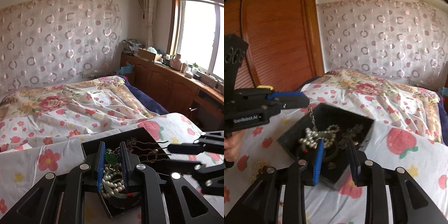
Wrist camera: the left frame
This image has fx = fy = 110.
Q1. Okay, the point at (203, 138) versus the green pendant at (110, 157): which one's closer to the camera?
A1. the green pendant at (110, 157)

Q2. Say the depth of the point at (31, 149). A rough figure will do.
A2. 0.21 metres

Q3. Verify: the point at (105, 195) has smaller depth from the camera than the point at (133, 81).
A3. yes

Q4. hey which is further back, the point at (77, 155) or the point at (24, 52)
A4. the point at (24, 52)

Q5. What is the true 3D distance from the point at (77, 155) to the green pendant at (110, 157)? A rough figure will do.
A5. 0.13 metres

Q6. How far off is the point at (167, 58) from whoever took this picture? A rough figure will do.
A6. 1.50 metres

